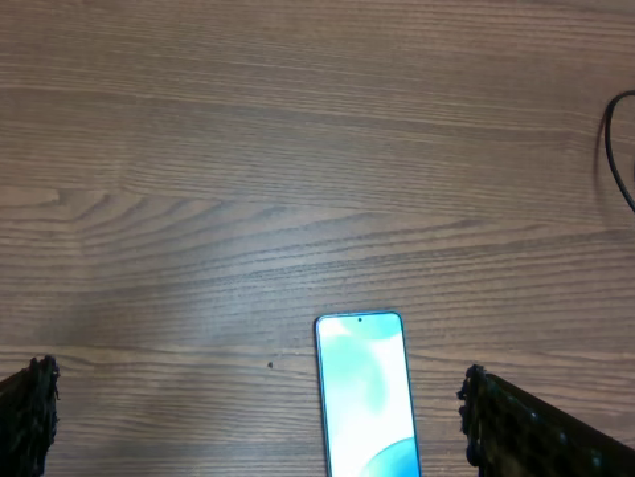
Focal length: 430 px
The side of the gripper that the phone seen at x=364, y=379 is on is the right.
